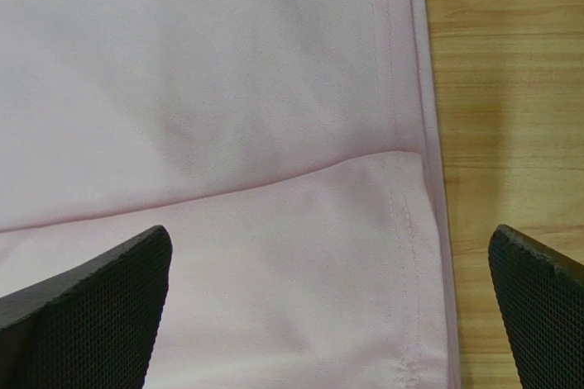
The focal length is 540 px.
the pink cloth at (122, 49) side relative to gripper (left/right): left
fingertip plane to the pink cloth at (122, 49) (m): 0.121
